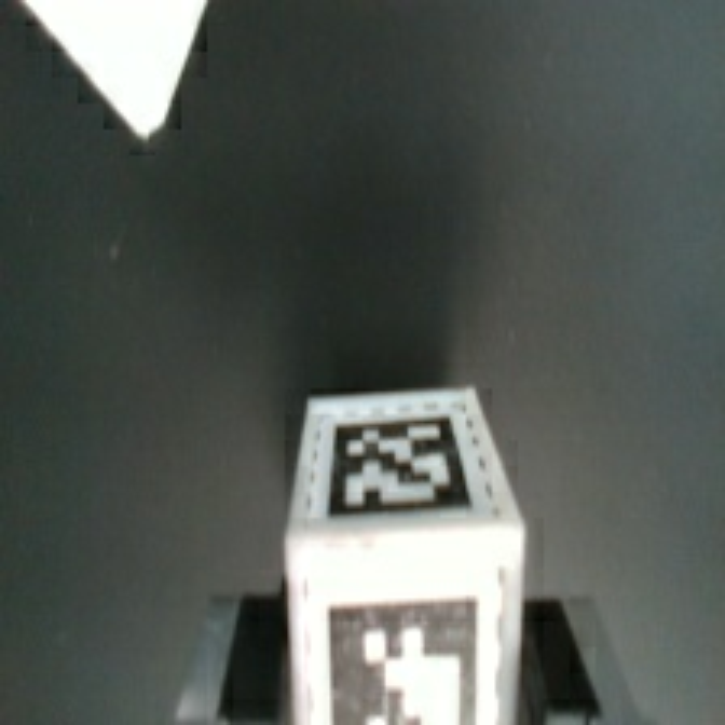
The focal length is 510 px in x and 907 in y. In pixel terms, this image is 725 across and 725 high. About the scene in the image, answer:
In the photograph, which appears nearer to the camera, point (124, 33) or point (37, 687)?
point (124, 33)

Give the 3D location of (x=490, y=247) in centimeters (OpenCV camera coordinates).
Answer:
(2.3, -1.2, 9.6)

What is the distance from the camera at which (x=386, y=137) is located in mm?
93

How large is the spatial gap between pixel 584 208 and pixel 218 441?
0.075 metres

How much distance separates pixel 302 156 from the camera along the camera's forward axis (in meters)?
0.093

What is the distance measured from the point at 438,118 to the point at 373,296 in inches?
0.86

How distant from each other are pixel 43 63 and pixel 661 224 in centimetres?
11.3

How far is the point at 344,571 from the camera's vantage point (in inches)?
2.44

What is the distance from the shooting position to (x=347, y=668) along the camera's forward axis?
64mm

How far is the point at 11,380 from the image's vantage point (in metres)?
0.099

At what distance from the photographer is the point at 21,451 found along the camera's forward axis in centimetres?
10.2

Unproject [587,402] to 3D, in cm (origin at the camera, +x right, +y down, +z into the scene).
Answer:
(4.4, 0.5, 10.2)

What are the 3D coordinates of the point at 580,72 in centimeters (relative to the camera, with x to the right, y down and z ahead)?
(3.8, -2.8, 9.1)

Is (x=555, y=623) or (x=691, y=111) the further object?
(x=691, y=111)

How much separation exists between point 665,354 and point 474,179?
0.142ft

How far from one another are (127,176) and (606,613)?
0.357 ft

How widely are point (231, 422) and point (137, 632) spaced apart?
35 mm

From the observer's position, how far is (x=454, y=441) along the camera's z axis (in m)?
0.076

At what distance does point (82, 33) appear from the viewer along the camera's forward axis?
8.8 cm

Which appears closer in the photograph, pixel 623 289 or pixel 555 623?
pixel 555 623

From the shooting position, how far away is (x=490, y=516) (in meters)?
0.063
